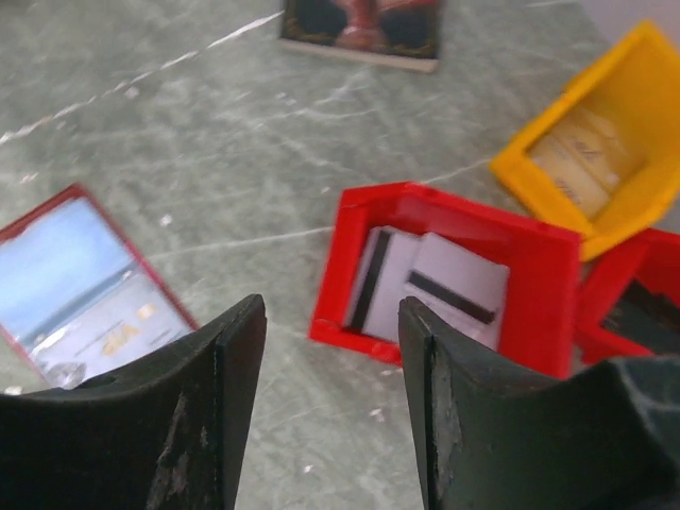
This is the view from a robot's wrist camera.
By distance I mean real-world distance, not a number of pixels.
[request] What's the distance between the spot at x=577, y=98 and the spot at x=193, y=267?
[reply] Best guess: 332 millimetres.
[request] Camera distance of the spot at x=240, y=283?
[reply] Maybe 332 millimetres.
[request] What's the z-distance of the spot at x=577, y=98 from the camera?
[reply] 329 millimetres, roughly.
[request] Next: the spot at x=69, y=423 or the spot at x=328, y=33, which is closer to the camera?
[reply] Looks like the spot at x=69, y=423.
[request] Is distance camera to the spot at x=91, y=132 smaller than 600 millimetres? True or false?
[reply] True
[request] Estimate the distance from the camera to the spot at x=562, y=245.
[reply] The depth is 310 millimetres.
